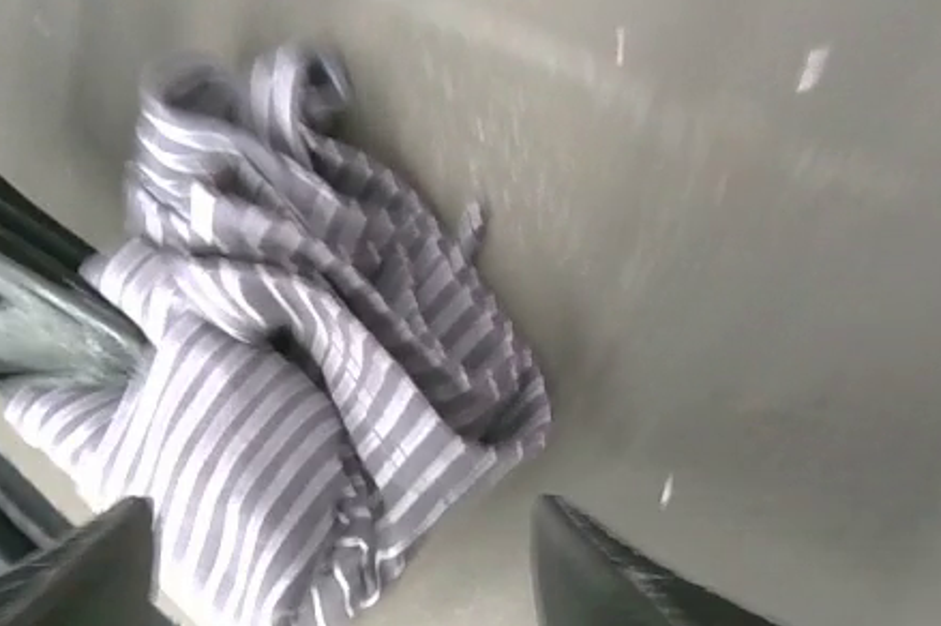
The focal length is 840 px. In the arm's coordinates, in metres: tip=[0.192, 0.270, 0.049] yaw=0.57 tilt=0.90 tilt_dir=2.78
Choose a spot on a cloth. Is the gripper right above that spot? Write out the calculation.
Cloth: pixel (339, 382)
Spot straight below the gripper: (391, 494)
Offset right in the picture ≈ -0.011 m
Offset up in the picture ≈ 0.020 m
Picture right, in the arm's axes = (cos(yaw), sin(yaw)) = (cos(0.57), sin(0.57)) = (0.842, 0.540)
Picture up, in the arm's axes = (-sin(yaw), cos(yaw)) = (-0.540, 0.842)
Move = offset right × picture right + offset up × picture up = -0.011 × (0.842, 0.540) + 0.020 × (-0.540, 0.842) = (-0.020, 0.011) m
Goal = tip + move = (0.192, 0.270) + (-0.020, 0.011) = (0.172, 0.281) m
Distance to move = √((-0.020)² + 0.011²) = 0.023 m
Lined up (within 0.02 m)? 0.023 ≥ 0.02, so no
